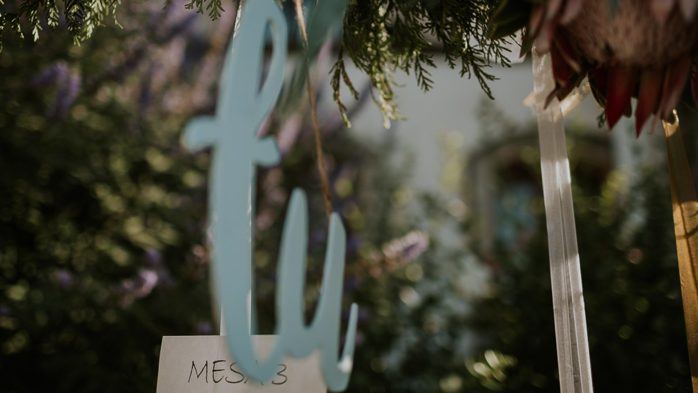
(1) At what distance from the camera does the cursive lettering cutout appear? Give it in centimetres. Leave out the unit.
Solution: 30.9
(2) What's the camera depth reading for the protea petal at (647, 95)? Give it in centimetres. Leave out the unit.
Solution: 34.5
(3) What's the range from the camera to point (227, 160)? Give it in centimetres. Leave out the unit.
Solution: 31.1
